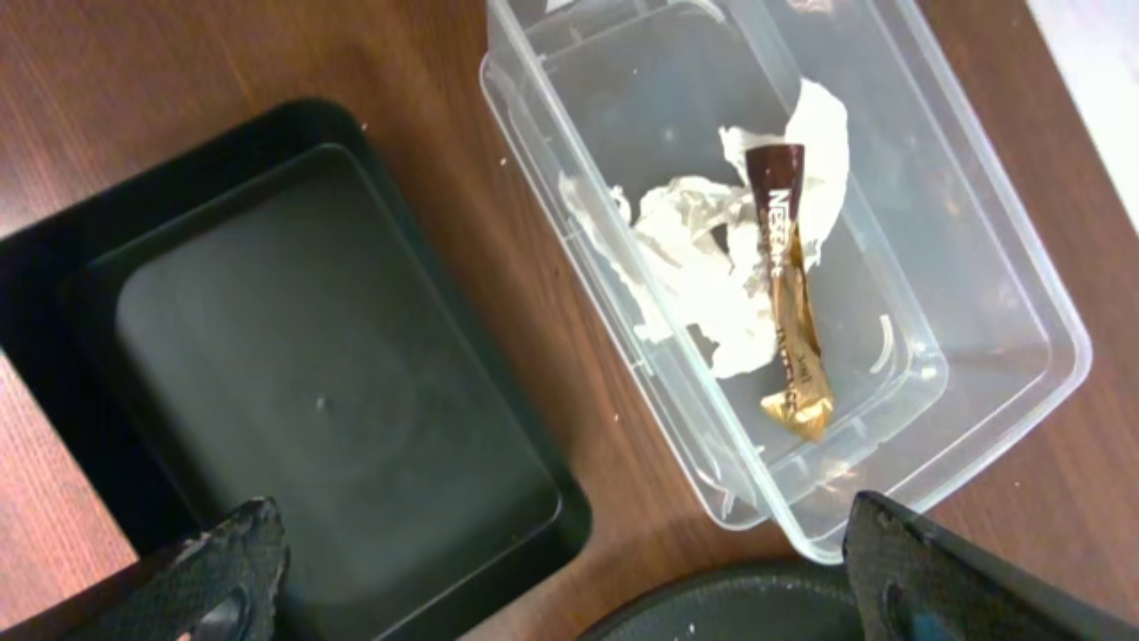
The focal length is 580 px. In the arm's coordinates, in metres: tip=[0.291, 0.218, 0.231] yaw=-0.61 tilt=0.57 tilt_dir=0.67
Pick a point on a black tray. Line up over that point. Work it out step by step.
Black tray: at (251, 353)
Where the gripper would land: (492, 417)
Offset right in the picture ≈ -0.130 m
Offset up in the picture ≈ 0.034 m
Picture right, in the arm's axes = (cos(yaw), sin(yaw)) = (cos(-0.61), sin(-0.61)) = (0.820, -0.573)
Picture up, in the arm's axes = (-sin(yaw), cos(yaw)) = (0.573, 0.820)
Move = offset right × picture right + offset up × picture up = -0.130 × (0.820, -0.573) + 0.034 × (0.573, 0.820) = (-0.087, 0.102) m
Target = tip + move = (0.291, 0.218) + (-0.087, 0.102) = (0.204, 0.320) m
Distance to move = √((-0.087)² + 0.102²) = 0.134 m
Lined up before moving (within 0.02 m)? 0.134 ≥ 0.02, so no
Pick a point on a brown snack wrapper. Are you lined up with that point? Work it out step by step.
Brown snack wrapper: at (801, 406)
Where the gripper would land: (492, 417)
Offset right in the picture ≈ 0.179 m
Offset up in the picture ≈ 0.008 m
Picture right, in the arm's axes = (cos(yaw), sin(yaw)) = (cos(-0.61), sin(-0.61)) = (0.820, -0.573)
Picture up, in the arm's axes = (-sin(yaw), cos(yaw)) = (0.573, 0.820)
Move = offset right × picture right + offset up × picture up = 0.179 × (0.820, -0.573) + 0.008 × (0.573, 0.820) = (0.151, -0.096) m
Target = tip + move = (0.291, 0.218) + (0.151, -0.096) = (0.442, 0.122) m
Distance to move = √(0.151² + (-0.096)²) = 0.179 m
Lined up (within 0.02 m)? 0.179 ≥ 0.02, so no
